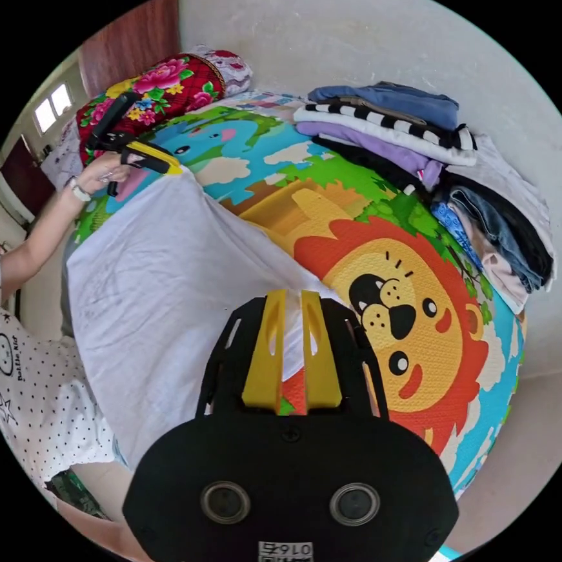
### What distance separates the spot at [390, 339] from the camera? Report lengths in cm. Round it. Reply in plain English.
Looking through the camera, the spot at [390, 339] is about 20 centimeters away.

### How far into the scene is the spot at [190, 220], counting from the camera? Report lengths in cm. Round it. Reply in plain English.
The distance from the camera to the spot at [190, 220] is 26 centimeters.

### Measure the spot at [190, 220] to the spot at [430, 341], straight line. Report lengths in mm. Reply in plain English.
The real-world distance between the spot at [190, 220] and the spot at [430, 341] is approximately 408 millimeters.

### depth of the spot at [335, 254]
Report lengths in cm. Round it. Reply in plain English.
Along the camera's viewing axis, the spot at [335, 254] is 25 centimeters out.

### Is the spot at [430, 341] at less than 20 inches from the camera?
yes

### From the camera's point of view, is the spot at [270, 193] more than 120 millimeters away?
yes

